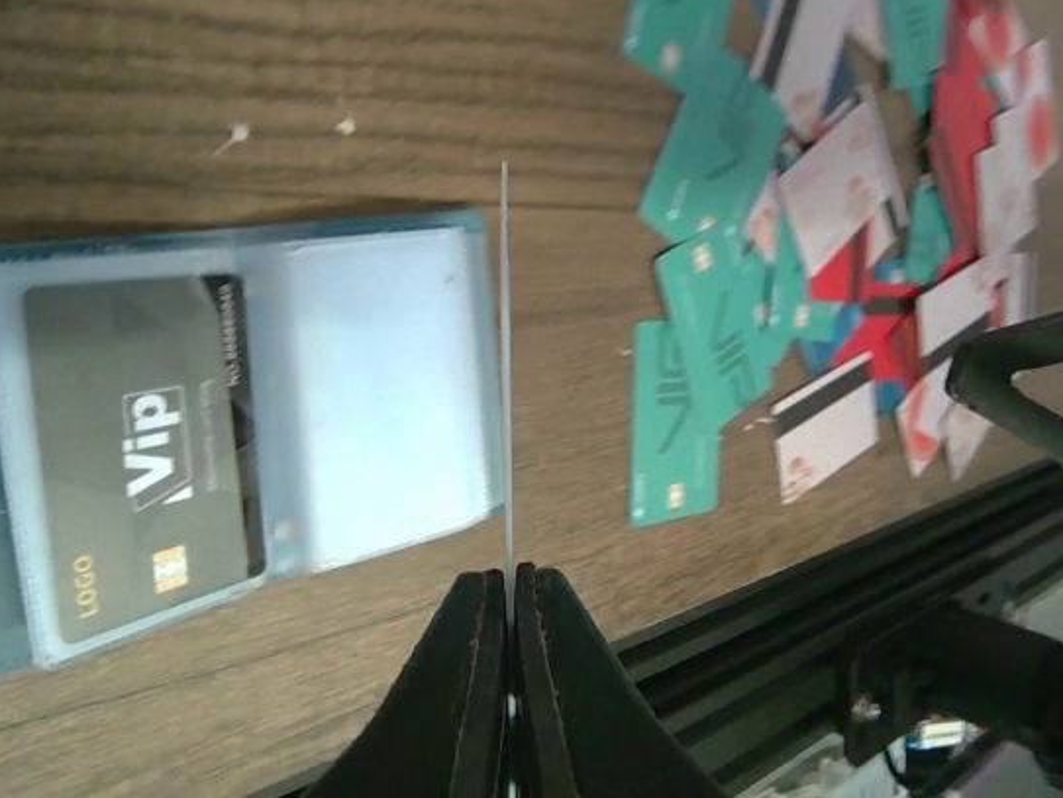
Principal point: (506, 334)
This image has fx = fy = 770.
[request] Where is the black card located with respect to the camera? Answer as x, y, z in cm, with axes x right, y up, z backward.
[reply] (-9.1, -0.7, -18.9)
